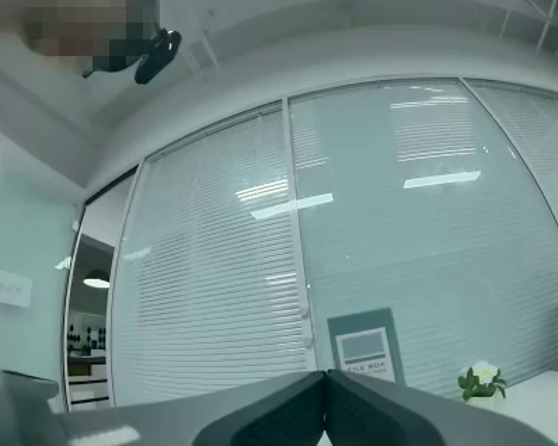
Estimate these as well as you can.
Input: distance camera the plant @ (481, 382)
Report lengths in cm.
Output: 25.2
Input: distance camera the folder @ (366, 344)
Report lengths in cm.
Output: 14.8
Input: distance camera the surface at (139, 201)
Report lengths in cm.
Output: 136.2
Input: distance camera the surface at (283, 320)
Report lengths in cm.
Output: 65.8
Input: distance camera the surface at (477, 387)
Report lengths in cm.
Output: 25.2
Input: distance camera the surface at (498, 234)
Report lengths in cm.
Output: 50.6
